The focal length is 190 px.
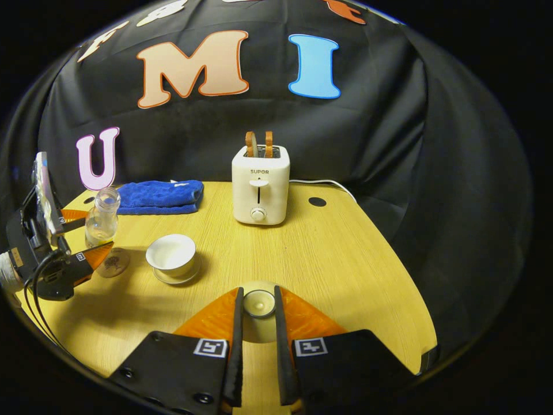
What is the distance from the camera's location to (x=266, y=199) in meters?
0.391

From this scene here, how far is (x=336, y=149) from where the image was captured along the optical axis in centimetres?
56.2

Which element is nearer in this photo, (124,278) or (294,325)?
(294,325)

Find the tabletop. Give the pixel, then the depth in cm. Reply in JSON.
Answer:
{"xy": [305, 253], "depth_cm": 35.9}

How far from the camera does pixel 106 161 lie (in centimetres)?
47.5

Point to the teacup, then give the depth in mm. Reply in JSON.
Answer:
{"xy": [171, 253], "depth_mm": 283}

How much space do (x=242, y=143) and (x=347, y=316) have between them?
0.596 m

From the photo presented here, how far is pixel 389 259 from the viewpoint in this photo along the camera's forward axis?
34.4 centimetres

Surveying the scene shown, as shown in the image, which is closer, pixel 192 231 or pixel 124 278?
pixel 124 278

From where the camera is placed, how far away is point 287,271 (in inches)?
12.41

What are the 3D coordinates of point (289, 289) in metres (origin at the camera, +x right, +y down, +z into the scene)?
(0.024, 0.154, 0.281)

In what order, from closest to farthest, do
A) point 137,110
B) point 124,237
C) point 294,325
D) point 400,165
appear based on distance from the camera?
point 294,325 < point 124,237 < point 137,110 < point 400,165

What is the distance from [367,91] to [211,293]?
747 mm

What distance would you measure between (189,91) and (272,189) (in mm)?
462

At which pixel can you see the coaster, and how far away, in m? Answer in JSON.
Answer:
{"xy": [113, 263], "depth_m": 0.260}

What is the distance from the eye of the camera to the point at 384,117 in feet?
1.601

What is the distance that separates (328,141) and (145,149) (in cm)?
65.3

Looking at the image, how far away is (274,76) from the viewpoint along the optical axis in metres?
0.435

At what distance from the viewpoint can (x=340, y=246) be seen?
1.254 ft

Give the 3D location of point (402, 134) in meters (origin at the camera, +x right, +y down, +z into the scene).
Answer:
(0.468, -0.305, 0.510)
